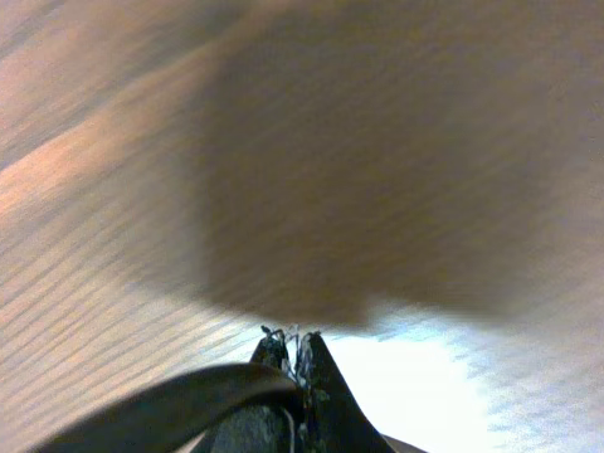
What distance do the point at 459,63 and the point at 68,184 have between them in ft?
0.379

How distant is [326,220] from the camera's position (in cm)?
11.2

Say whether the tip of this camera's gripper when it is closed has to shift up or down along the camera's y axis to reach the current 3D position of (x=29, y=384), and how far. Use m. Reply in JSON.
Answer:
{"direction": "down", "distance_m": 0.020}

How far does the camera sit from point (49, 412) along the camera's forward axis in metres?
0.134

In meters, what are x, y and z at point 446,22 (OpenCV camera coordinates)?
(0.035, -0.050, 0.101)

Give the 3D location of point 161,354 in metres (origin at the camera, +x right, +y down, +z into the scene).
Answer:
(-0.044, 0.040, 0.125)

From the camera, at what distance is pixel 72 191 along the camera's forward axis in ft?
0.398

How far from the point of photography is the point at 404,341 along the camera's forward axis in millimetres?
114

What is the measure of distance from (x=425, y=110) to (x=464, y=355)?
66mm

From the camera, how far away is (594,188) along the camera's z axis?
0.103m

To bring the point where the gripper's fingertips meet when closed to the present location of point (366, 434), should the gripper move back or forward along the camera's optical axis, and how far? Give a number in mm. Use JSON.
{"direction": "back", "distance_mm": 35}

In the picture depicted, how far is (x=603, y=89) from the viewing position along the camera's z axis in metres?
0.099

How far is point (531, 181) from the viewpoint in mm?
104

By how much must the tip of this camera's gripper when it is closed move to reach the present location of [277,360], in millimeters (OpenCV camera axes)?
(0, -8, -13)

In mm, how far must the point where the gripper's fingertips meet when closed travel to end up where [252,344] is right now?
28

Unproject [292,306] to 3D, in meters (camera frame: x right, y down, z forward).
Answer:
(-0.003, 0.023, 0.117)

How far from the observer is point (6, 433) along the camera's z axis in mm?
138

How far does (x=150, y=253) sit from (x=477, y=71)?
102mm

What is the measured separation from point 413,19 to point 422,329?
3.17 inches

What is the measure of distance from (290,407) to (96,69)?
0.349ft

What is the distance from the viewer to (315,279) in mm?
115
